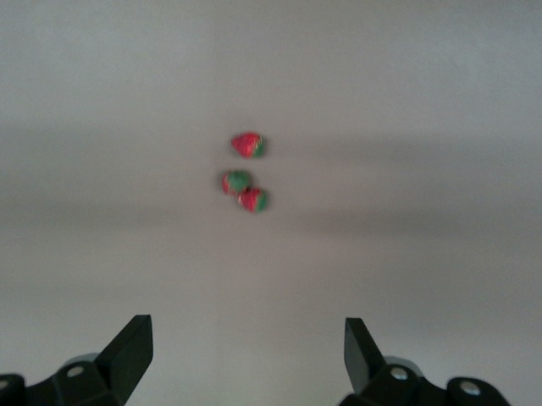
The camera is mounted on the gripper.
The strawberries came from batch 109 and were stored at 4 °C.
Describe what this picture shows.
Three red strawberries with green tops sit close together on a plain pale surface, with two black gripper fingers at the bottom of the view.
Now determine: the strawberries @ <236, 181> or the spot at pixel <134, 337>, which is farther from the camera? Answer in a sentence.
The more distant is the strawberries @ <236, 181>.
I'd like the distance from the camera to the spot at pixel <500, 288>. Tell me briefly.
Depth: 48.4 cm.
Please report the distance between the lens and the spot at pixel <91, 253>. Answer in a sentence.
The spot at pixel <91, 253> sits about 45.4 cm away.
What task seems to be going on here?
Picking up strawberries
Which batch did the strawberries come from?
Batch 109
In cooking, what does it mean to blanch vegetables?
Boil briefly, then cool in ice water
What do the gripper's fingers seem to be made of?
They look like they are made of black plastic or coated metal.
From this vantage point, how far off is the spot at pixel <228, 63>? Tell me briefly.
Close to 37.0 cm.
